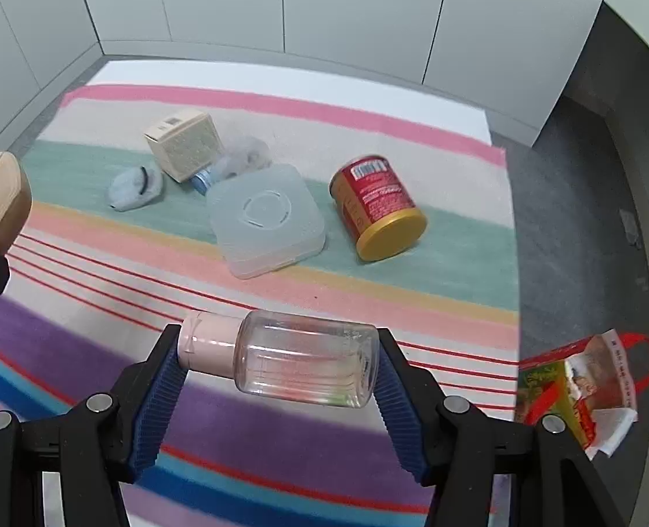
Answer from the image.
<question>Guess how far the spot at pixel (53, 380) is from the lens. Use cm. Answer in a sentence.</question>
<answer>The camera is 20.8 cm from the spot at pixel (53, 380).</answer>
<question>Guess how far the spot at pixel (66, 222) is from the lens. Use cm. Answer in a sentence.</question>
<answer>The camera is 27.2 cm from the spot at pixel (66, 222).</answer>
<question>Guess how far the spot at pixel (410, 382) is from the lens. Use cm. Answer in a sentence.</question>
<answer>The camera is 8.9 cm from the spot at pixel (410, 382).</answer>
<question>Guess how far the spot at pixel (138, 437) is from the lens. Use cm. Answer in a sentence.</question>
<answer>The camera is 6.5 cm from the spot at pixel (138, 437).</answer>
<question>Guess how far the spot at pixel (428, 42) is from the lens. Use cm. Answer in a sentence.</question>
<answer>The camera is 87.0 cm from the spot at pixel (428, 42).</answer>
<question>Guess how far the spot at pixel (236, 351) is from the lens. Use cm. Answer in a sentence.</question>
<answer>The camera is 9.8 cm from the spot at pixel (236, 351).</answer>
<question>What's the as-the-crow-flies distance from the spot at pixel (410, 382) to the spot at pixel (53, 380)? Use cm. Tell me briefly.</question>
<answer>26.6 cm or so.</answer>
